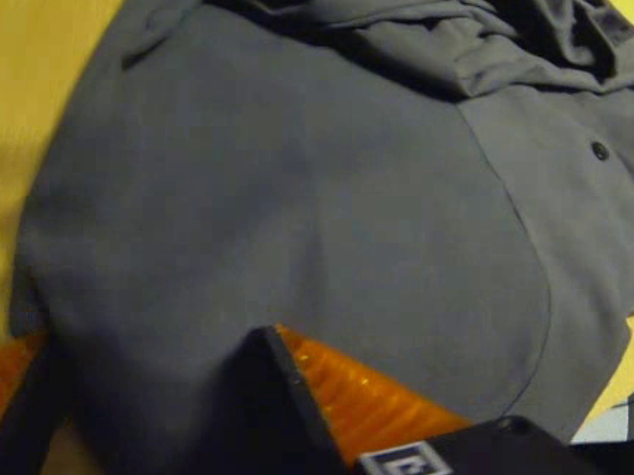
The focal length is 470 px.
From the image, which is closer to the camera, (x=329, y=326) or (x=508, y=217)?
(x=329, y=326)

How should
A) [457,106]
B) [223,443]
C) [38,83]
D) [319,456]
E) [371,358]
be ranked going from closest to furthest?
[319,456], [223,443], [371,358], [38,83], [457,106]

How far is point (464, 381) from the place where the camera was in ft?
0.531

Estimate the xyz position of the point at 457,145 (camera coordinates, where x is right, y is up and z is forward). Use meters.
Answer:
(0.070, 0.046, 0.218)

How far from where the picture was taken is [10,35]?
202mm

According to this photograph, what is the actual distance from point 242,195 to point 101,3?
0.607ft

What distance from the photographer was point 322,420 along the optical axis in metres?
0.103

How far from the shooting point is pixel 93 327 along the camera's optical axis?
137 mm

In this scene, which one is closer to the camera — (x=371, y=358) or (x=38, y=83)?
(x=371, y=358)

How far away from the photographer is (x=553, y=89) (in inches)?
10.21

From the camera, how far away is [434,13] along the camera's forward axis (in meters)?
0.240

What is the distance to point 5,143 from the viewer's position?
0.169m

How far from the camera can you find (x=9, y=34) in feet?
0.663

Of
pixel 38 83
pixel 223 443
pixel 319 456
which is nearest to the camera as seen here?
pixel 319 456

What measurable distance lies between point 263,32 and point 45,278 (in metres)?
0.185

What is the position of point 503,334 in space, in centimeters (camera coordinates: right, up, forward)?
(7.7, -4.6, 17.4)

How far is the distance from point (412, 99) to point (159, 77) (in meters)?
0.129

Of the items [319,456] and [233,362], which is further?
[233,362]

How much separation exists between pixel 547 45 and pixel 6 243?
337 millimetres

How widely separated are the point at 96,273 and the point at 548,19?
0.309m

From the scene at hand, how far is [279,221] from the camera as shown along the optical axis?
17.5 centimetres

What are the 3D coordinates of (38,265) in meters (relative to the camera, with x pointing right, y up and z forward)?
(-0.095, -0.015, 0.142)

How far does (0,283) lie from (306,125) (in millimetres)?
149
